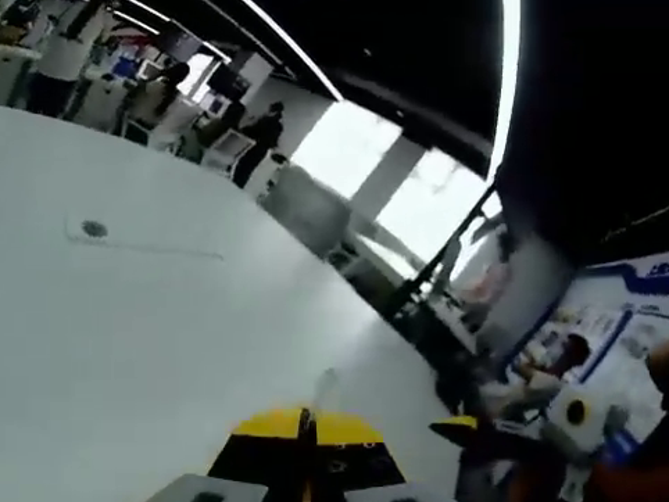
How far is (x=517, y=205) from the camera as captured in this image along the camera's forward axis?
2.954 ft

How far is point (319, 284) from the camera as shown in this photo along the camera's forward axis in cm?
72.4

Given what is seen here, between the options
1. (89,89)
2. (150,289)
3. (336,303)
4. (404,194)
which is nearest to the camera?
(150,289)

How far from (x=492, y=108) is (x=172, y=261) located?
3675mm

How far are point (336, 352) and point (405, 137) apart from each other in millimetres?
5099

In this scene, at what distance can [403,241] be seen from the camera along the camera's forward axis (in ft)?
15.490

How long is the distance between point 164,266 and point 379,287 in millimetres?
1985

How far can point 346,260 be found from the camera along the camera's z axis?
2388 mm

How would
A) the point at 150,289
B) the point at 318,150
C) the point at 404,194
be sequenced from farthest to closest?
the point at 318,150 → the point at 404,194 → the point at 150,289

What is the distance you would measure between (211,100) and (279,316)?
353.7 cm

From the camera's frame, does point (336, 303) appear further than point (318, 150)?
No

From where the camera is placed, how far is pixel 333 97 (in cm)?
533.0

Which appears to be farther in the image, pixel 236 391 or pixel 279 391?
pixel 279 391

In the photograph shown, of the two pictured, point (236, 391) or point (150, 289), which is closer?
point (236, 391)

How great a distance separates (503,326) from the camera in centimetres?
374.9

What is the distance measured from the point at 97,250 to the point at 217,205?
46.6cm

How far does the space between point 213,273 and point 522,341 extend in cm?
444.0

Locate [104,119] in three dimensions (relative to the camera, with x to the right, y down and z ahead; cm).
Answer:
(-213.0, -131.8, 195.2)

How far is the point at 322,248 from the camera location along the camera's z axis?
156.7cm

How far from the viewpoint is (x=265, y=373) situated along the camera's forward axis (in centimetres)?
31.8

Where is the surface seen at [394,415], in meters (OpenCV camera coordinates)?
(0.102, 0.260, 0.412)

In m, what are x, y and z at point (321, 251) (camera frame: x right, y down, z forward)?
(-0.069, 0.004, 1.564)

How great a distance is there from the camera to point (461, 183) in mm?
4479
